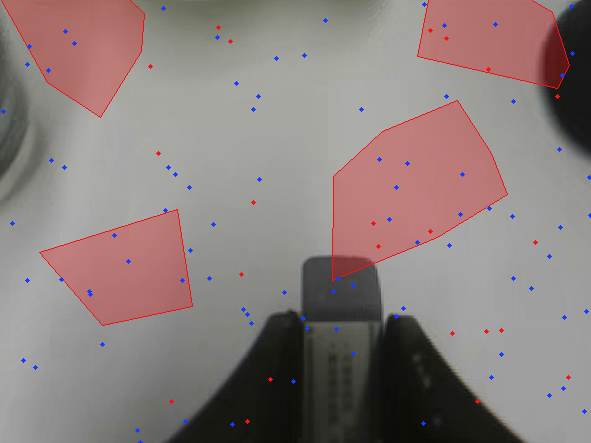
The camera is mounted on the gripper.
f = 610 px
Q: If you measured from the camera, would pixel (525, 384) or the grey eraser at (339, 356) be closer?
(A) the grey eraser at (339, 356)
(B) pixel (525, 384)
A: (A) the grey eraser at (339, 356)
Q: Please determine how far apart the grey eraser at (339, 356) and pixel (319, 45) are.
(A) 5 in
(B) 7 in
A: (B) 7 in
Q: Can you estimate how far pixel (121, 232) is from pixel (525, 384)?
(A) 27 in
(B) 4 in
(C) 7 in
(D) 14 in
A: (C) 7 in
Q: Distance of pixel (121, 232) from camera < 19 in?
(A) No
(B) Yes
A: (B) Yes
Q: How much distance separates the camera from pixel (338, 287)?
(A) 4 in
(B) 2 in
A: (A) 4 in
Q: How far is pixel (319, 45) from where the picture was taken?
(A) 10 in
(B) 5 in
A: (A) 10 in
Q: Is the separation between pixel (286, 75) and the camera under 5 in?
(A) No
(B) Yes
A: (A) No
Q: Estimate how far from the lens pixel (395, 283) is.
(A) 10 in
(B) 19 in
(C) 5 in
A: (A) 10 in
